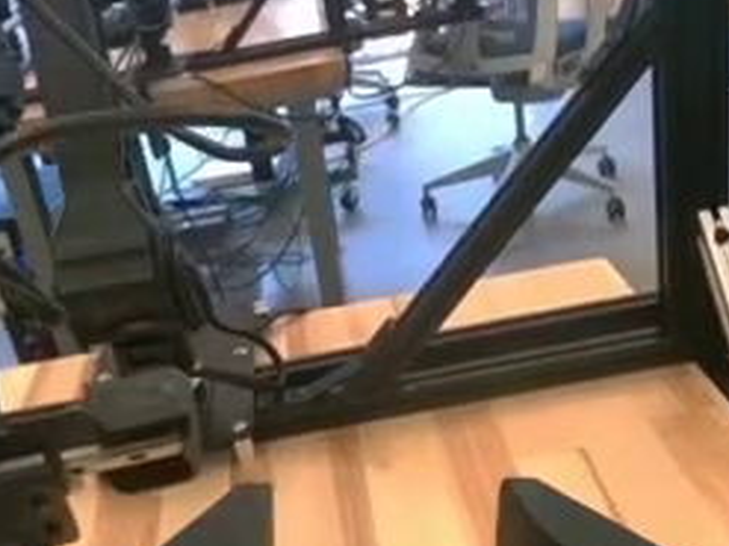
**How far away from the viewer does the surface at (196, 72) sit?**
about 1856 millimetres

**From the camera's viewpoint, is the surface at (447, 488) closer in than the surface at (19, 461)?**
no

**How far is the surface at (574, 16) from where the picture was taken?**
about 3049 millimetres

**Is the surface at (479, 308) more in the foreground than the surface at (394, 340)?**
no

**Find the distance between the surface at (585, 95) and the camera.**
about 584 millimetres

